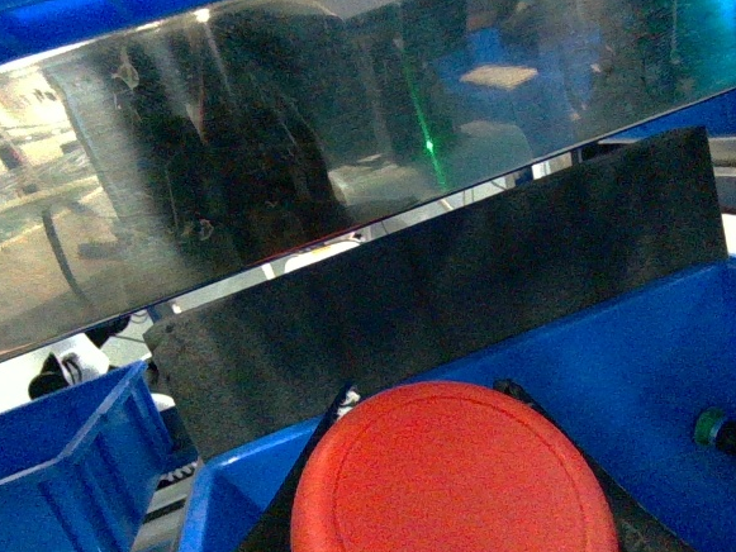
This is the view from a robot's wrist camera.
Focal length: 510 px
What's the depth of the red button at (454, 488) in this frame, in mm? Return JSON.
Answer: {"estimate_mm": 65}
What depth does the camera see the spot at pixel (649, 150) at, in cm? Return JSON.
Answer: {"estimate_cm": 42.1}
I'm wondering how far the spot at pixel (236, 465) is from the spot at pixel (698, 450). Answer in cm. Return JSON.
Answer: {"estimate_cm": 39.6}
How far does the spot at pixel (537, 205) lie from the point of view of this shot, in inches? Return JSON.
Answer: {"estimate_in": 16.0}
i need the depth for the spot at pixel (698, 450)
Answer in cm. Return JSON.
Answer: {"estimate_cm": 44.3}
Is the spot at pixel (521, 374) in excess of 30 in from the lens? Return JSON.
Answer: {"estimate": false}
